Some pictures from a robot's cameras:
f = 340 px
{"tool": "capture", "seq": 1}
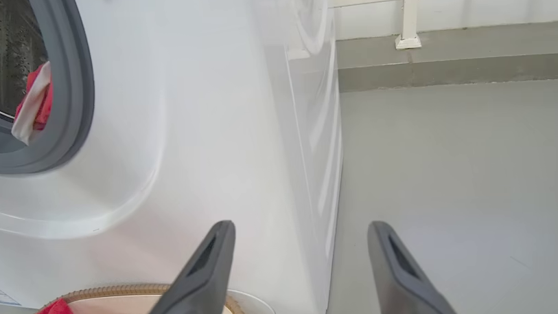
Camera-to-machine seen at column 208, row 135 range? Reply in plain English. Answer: 26.8 centimeters from the camera.
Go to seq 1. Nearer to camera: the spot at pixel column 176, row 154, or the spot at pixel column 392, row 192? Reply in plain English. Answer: The nearer one is the spot at pixel column 176, row 154.
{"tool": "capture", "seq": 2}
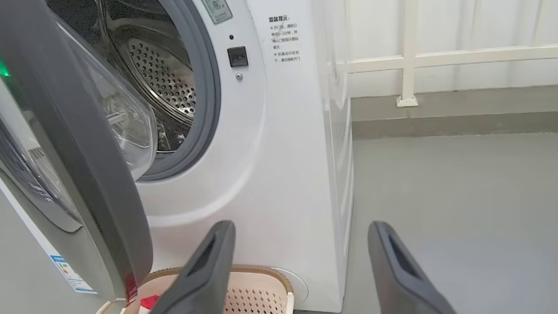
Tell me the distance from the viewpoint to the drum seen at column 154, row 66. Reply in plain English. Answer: Somewhere near 88.7 centimeters.
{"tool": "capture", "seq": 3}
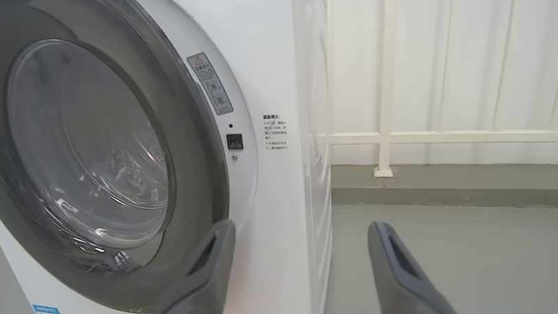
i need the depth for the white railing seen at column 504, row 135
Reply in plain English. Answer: 130.4 centimeters from the camera.
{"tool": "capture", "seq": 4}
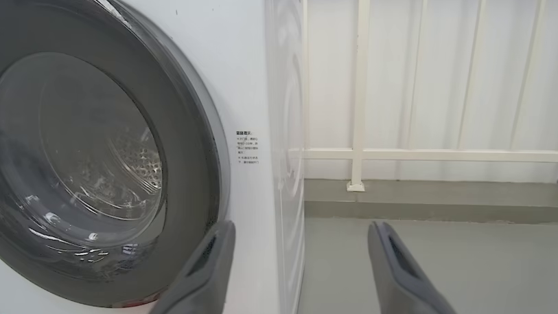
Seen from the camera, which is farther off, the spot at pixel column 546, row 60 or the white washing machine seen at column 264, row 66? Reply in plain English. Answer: The spot at pixel column 546, row 60 sits farther back.
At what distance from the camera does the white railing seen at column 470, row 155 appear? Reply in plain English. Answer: Depth: 138.6 centimeters.
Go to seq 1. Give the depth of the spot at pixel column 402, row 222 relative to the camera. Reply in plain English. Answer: The spot at pixel column 402, row 222 sits about 62.5 centimeters away.
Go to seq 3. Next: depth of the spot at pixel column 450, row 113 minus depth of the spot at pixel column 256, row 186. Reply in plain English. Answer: Roughly 88.8 centimeters.
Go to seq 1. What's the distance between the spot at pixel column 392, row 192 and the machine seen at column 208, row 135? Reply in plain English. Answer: Roughly 52.4 centimeters in a straight line.
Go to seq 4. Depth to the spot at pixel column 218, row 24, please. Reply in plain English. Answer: Around 45.7 centimeters.
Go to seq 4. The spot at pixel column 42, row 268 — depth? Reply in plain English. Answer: About 57.2 centimeters.
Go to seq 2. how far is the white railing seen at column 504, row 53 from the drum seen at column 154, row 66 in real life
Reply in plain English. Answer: The distance is about 117.0 centimeters.
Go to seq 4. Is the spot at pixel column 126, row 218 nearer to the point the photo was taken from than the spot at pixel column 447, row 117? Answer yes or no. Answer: yes
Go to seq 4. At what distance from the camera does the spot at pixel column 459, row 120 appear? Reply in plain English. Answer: Depth: 141.1 centimeters.
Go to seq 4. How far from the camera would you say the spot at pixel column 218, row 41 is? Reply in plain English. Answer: Its depth is about 46.2 centimeters.
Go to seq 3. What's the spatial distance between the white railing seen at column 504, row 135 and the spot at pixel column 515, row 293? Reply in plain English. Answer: Just about 72.4 centimeters.
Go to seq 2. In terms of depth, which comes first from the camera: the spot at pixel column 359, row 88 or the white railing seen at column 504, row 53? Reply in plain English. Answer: The white railing seen at column 504, row 53 is the nearer one.
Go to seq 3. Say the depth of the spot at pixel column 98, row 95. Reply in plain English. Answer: It's roughly 54.2 centimeters from the lens.
